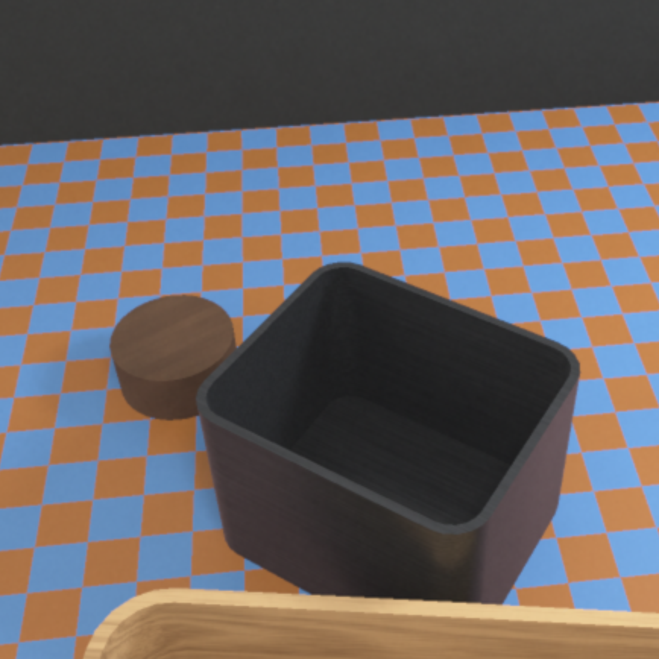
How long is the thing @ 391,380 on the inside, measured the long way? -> about 12.2 cm
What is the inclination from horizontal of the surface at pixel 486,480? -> about 0°
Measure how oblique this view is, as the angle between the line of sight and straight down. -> about 46°
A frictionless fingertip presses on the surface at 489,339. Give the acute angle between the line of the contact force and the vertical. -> about 90°
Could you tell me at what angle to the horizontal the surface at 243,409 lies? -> about 90°
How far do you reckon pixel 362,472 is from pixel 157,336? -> about 12.7 cm
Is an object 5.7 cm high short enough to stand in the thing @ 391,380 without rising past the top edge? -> yes
